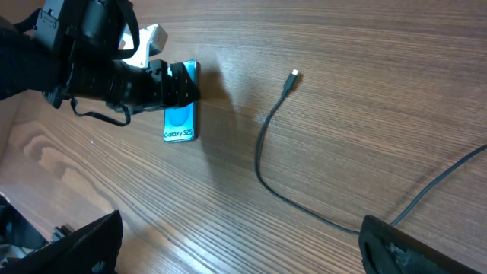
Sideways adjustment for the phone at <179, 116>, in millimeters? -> left 108
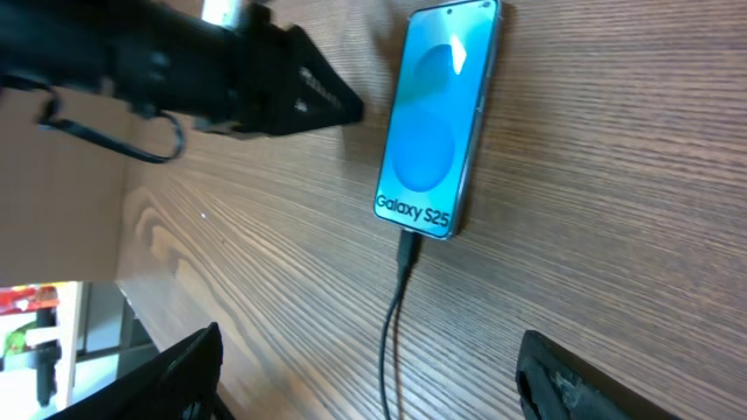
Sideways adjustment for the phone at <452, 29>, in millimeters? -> right 50
